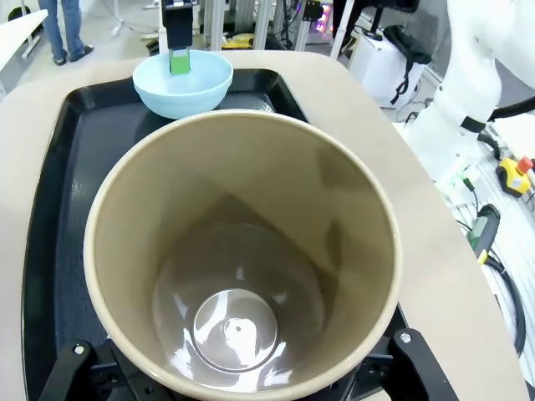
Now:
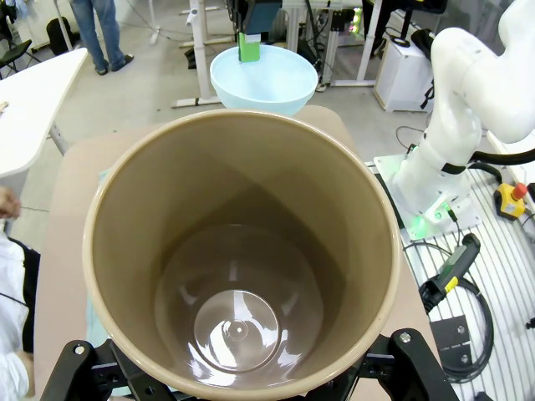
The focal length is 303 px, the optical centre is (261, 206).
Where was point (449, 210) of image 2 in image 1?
[464, 179]
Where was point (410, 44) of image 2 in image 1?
[383, 38]
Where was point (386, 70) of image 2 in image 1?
[357, 64]
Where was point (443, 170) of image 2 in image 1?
[462, 125]
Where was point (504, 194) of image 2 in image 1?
[509, 168]
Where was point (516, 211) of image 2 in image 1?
[522, 187]
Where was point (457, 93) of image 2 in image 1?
[479, 40]
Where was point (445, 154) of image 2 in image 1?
[466, 105]
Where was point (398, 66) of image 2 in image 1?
[370, 58]
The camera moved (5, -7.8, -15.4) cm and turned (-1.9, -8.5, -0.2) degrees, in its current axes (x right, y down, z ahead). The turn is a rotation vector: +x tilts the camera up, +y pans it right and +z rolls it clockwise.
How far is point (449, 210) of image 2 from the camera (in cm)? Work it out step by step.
Match in image 1: (464, 179)
Lens distortion: too large to triangulate
Depth ≈ 59.3 cm
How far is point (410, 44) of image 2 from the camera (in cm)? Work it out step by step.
Match in image 1: (383, 38)
Lens distortion: too large to triangulate
Depth ≈ 165.5 cm
